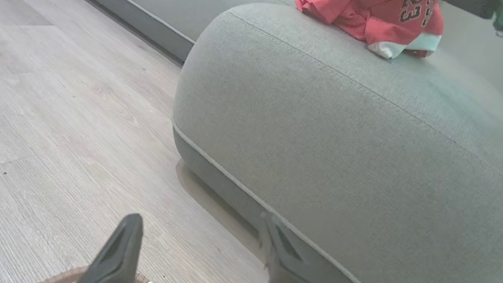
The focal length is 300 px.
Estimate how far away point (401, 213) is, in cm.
37.0
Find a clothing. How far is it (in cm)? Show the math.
Position in the image: (382, 9)
Edges: (318, 18), (441, 18)
Span in the image = 441 - 318 = 123 px
Real span ≈ 16.9 cm
Depth = focal length × real span / span in the image = 300 × 16.9 / 123 = 41.2 cm
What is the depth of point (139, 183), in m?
0.61
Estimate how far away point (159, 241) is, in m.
0.52
